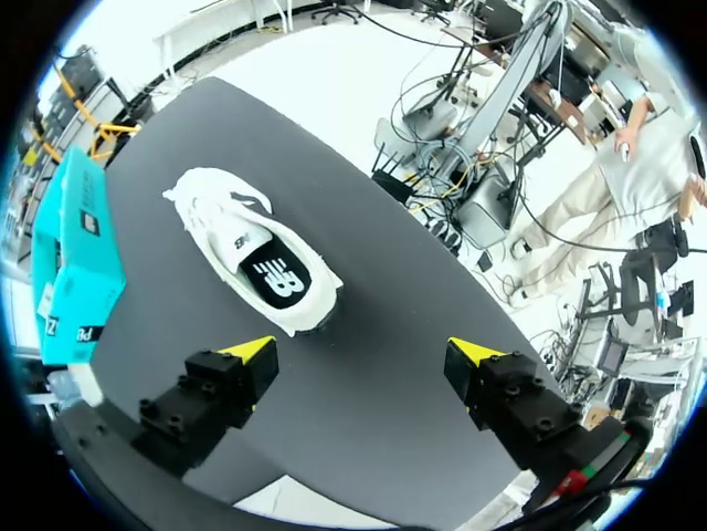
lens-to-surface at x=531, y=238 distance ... 105.0 cm.
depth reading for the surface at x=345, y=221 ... 31.0 cm.
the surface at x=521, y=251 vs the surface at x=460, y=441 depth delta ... 87.0 cm.
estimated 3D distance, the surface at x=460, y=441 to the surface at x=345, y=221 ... 37.7 cm.
